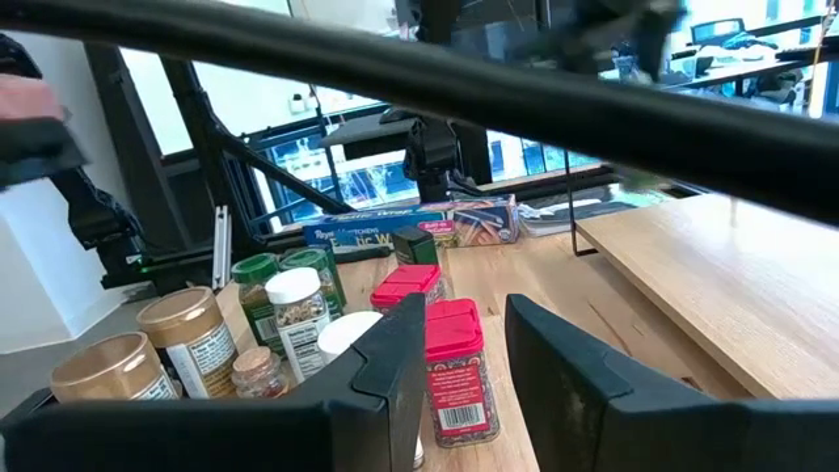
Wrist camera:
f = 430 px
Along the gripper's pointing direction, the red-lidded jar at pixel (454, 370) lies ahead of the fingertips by 0.13 m.
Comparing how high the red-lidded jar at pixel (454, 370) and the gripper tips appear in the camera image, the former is lower.
